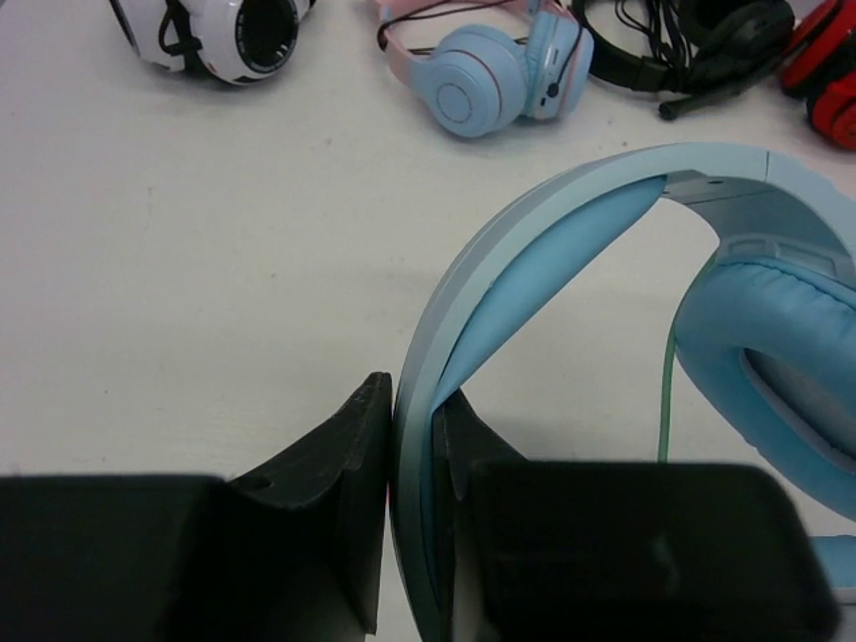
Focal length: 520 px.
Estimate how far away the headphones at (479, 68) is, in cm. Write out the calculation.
True span ~ 15.9 cm
Opposite edges: (391, 68), (587, 68)
Span in the image = 587 - 391 = 196 px
Depth = focal length * true span / span in the image = 520 * 15.9 / 196 = 42.2 cm
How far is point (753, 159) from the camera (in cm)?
13.4
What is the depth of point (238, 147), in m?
0.421
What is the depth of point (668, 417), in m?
0.355
